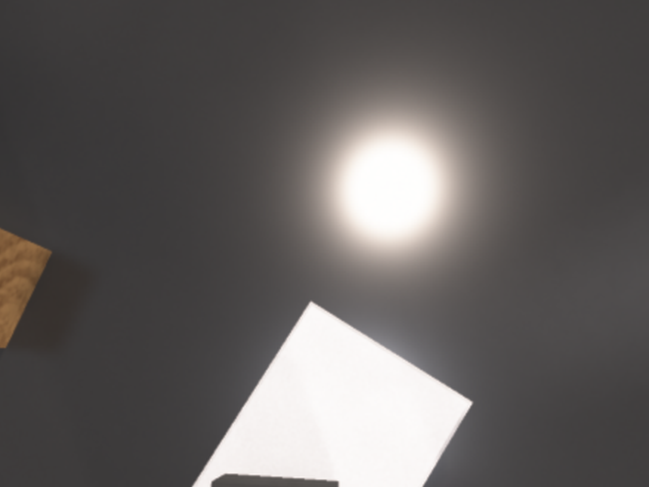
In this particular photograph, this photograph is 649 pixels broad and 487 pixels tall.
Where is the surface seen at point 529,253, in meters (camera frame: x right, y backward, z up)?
(0.059, -0.177, -0.003)

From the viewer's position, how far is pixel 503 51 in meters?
0.193

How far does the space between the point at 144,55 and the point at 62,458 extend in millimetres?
136

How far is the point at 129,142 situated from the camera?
0.196 metres

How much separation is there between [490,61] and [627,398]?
107 mm

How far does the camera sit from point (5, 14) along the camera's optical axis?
213 millimetres

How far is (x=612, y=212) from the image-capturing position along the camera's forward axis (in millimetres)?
178

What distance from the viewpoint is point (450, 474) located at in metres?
0.163

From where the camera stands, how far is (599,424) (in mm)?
164

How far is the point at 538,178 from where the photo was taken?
182 millimetres

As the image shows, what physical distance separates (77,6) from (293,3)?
0.079m

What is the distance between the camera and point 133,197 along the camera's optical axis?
0.191 metres

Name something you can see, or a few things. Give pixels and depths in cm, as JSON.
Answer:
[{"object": "box", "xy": [314, 434], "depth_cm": 12.6}]

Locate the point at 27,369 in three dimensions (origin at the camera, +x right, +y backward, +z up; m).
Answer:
(-0.095, -0.179, -0.040)
